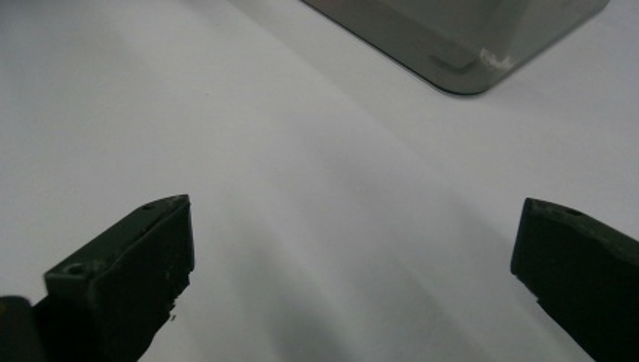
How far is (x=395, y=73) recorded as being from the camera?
194 millimetres

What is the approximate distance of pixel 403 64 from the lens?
198mm

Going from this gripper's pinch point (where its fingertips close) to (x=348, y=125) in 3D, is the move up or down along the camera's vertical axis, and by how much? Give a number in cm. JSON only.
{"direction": "up", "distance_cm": 3.5}

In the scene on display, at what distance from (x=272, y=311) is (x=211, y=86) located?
0.137 m

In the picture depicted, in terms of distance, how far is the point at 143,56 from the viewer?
0.714 ft

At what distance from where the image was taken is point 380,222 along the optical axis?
0.462ft

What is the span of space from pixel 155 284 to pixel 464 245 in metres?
0.113

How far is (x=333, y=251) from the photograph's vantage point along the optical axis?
135 mm

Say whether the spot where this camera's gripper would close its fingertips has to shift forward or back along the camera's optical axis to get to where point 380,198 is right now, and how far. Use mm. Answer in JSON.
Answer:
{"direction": "forward", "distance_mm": 35}

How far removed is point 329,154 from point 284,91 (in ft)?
0.178

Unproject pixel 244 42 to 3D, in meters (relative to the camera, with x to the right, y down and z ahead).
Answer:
(-0.050, -0.092, 0.219)

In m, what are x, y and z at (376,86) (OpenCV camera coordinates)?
(0.033, -0.054, 0.189)

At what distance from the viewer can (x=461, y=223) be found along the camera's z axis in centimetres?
13.9

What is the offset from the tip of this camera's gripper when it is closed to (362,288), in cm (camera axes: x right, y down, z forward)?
(0.8, 3.5, 1.3)

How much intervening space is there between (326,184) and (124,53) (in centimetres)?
17.5

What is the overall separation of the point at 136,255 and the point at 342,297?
81 mm

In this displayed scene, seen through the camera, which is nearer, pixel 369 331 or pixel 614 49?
pixel 369 331

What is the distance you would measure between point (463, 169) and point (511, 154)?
0.026 m

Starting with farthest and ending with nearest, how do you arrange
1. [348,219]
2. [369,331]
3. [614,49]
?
[614,49]
[348,219]
[369,331]

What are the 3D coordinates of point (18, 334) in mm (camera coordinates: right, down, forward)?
(-42, 21, 46)

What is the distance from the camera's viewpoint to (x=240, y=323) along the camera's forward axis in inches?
4.75

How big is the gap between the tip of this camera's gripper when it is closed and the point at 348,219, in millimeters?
32

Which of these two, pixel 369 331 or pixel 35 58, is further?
pixel 35 58

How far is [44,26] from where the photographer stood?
245 millimetres

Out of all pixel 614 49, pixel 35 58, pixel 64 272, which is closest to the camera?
pixel 64 272

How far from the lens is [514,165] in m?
0.154

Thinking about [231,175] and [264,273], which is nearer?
[264,273]
